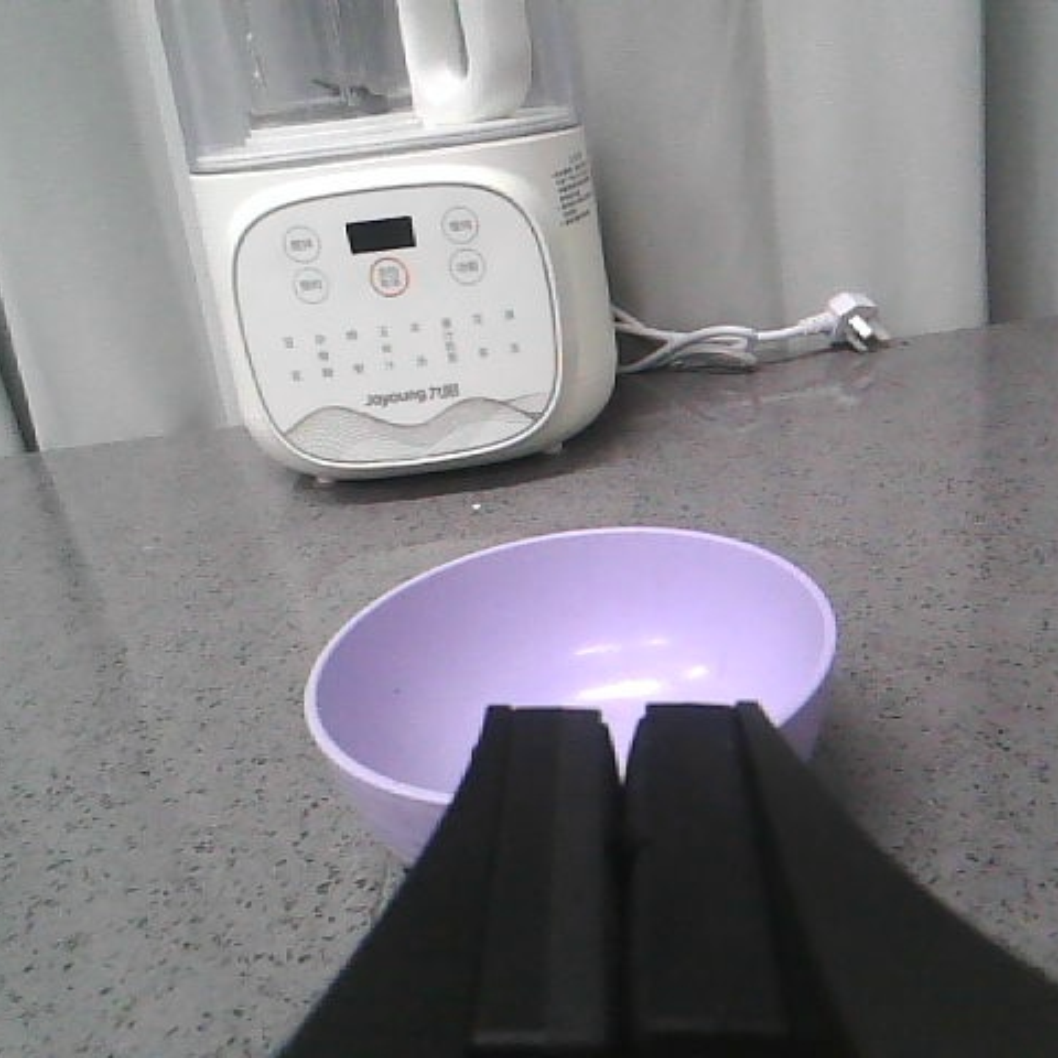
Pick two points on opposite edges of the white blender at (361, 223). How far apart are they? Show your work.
Actual span ~ 18.8 cm
Opposite edges: (206, 252), (590, 183)
Apparent span = sqrt((590 - 206)**2 + (252 - 183)**2) = 390 px
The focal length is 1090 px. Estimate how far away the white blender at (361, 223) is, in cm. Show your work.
Depth = focal length * actual span / apparent span = 1090 * 18.8 / 390 = 52.5 cm
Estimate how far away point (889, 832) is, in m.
0.28
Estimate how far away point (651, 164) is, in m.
0.69
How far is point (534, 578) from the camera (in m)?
0.34
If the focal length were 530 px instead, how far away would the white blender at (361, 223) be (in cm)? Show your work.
Depth = focal length * actual span / apparent span = 530 * 18.8 / 390 = 25.5 cm
